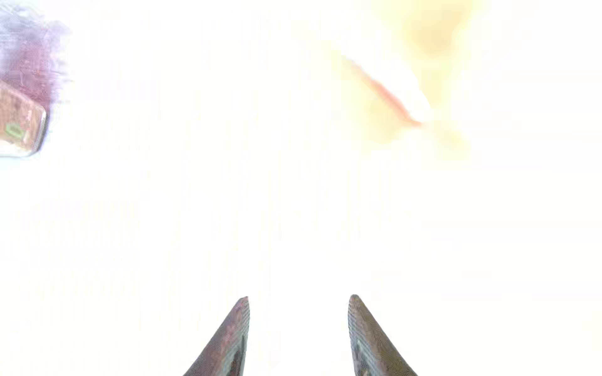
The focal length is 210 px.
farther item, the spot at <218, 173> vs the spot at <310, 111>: The spot at <310, 111>.
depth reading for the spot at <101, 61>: 22.0 cm.
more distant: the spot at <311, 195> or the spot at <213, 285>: The spot at <311, 195>.
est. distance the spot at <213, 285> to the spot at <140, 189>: 11.1 cm.
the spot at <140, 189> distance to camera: 20.4 cm.
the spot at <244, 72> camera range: 25.5 cm.
